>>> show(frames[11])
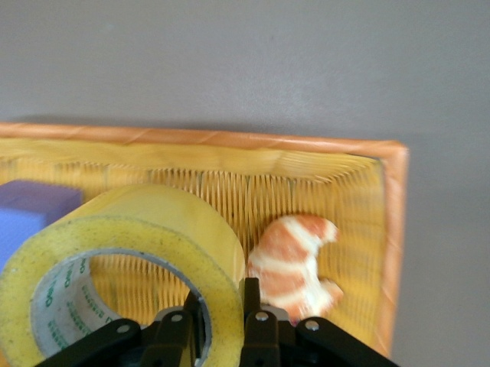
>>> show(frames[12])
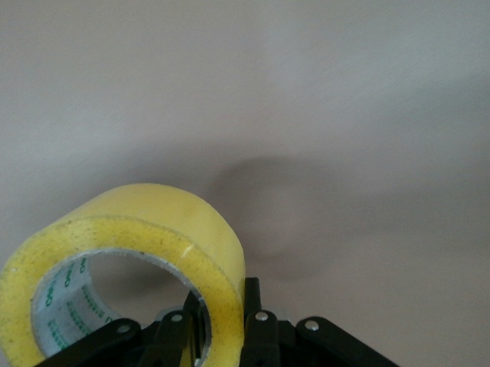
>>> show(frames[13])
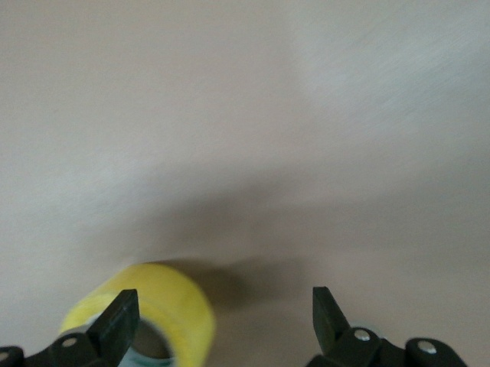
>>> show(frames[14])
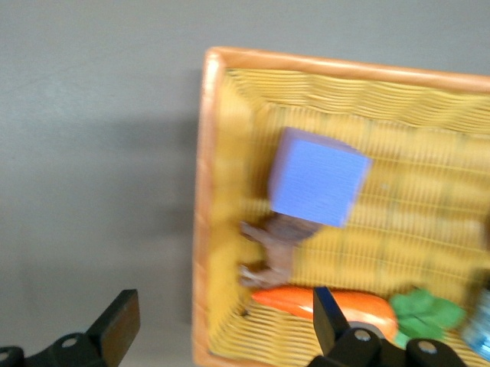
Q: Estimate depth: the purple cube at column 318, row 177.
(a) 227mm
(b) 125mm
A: a
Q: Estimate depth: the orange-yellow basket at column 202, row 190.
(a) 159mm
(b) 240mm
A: b
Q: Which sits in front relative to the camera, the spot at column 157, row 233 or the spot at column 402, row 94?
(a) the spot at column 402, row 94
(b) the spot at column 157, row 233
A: a
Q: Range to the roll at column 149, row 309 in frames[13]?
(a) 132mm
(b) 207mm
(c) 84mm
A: b
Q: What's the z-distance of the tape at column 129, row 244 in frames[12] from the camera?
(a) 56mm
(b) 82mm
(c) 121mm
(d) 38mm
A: c
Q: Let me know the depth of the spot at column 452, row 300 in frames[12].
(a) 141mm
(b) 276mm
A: b
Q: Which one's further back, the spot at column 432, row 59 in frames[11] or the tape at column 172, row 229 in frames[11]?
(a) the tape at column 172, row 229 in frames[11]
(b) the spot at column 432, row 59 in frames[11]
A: b
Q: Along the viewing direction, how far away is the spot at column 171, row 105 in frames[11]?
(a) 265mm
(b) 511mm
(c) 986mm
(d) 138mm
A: a
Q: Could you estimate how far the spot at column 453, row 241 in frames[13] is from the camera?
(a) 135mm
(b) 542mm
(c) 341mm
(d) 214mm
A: d
